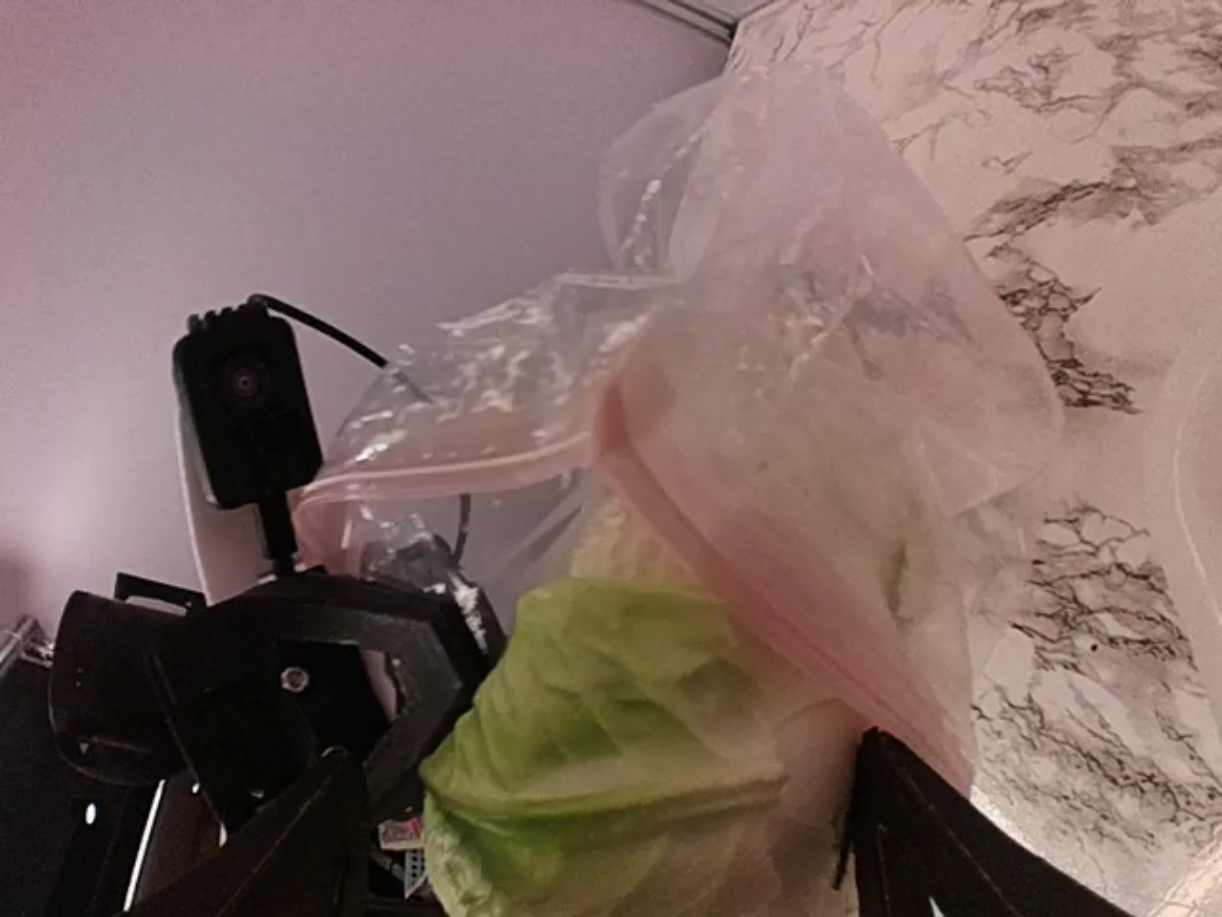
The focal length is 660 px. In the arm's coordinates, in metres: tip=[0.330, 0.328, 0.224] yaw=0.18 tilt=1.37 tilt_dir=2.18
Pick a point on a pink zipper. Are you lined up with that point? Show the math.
Pink zipper: at (749, 558)
Where the gripper would land if it went straight down: (1134, 741)
Gap right in the image ≈ 0.029 m (measured parallel to the ground, though from here the point appears left of the landing spot)
Gap up in the image ≈ 0.029 m
Image right, in the arm's axes = (cos(yaw), sin(yaw)) = (cos(0.18), sin(0.18)) = (0.984, 0.179)
Image up, in the arm's axes = (-sin(yaw), cos(yaw)) = (-0.179, 0.984)
Move = gap right × image right + gap up × image up = 0.029 × (0.984, 0.179) + 0.029 × (-0.179, 0.984) = (0.023, 0.034) m
Target = tip + move = (0.330, 0.328) + (0.023, 0.034) = (0.353, 0.362) m
Distance to move = √(0.023² + 0.034²) = 0.041 m
Lined up (within 0.02 m)? 0.041 ≥ 0.02, so no
